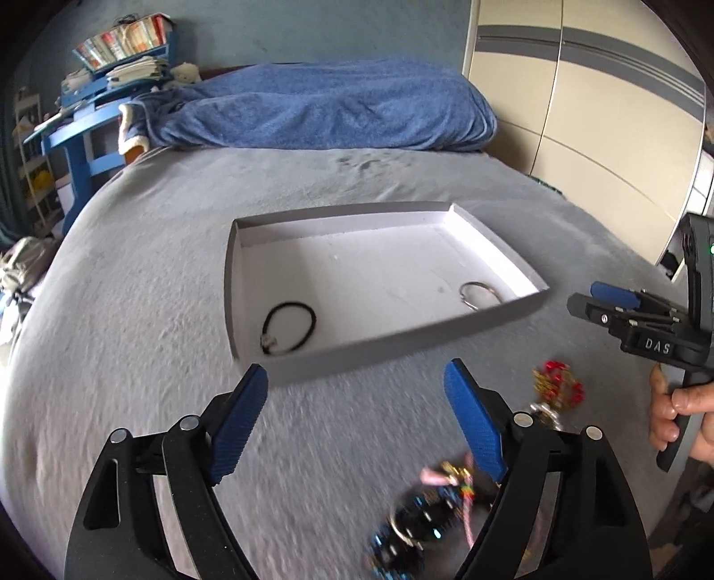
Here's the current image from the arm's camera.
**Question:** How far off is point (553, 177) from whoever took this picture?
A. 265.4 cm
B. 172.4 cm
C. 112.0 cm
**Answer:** C. 112.0 cm

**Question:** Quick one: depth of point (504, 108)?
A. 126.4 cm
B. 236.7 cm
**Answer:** A. 126.4 cm

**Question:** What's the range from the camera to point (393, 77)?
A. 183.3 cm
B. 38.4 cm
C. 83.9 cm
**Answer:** C. 83.9 cm

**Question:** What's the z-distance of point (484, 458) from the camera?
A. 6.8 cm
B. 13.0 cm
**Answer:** A. 6.8 cm

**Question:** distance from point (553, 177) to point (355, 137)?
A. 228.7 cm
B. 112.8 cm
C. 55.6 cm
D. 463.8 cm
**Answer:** B. 112.8 cm

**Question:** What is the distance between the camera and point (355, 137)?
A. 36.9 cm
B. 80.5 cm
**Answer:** B. 80.5 cm

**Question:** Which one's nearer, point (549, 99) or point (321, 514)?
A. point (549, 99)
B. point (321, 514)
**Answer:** B. point (321, 514)

